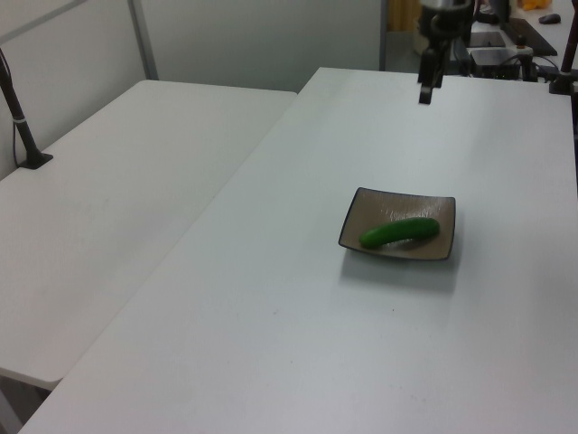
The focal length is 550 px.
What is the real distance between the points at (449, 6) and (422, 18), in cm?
5.8
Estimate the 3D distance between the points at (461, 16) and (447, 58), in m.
0.09
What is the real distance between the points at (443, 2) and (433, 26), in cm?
4.5
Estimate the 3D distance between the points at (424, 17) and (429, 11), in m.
0.01
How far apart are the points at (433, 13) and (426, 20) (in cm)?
1.8
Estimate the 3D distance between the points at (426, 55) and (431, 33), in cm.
4.4
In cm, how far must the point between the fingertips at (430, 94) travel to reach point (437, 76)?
4.9
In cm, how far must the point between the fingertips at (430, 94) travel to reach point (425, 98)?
5.6
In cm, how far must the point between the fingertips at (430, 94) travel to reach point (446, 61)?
6.7
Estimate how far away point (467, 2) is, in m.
0.94
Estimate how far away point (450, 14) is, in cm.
94.1
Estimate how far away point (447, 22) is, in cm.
94.9
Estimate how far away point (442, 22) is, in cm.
95.0
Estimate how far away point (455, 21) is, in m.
0.95
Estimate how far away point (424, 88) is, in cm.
100.1
